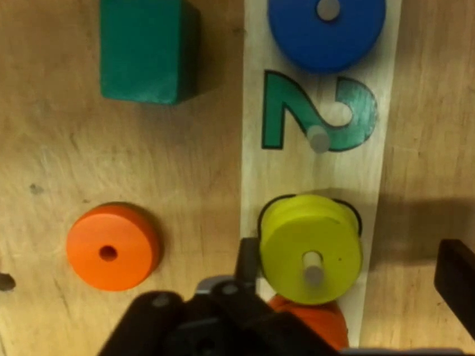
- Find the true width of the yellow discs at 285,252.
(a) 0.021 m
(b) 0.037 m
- (b) 0.037 m
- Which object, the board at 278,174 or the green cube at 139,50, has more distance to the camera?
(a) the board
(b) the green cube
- (a) the board
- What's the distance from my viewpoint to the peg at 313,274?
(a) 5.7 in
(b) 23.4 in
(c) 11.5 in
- (a) 5.7 in
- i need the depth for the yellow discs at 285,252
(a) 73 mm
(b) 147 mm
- (b) 147 mm
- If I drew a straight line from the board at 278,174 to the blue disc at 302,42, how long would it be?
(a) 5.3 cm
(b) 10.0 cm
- (a) 5.3 cm
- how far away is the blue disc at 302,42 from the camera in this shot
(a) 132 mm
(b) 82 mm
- (a) 132 mm
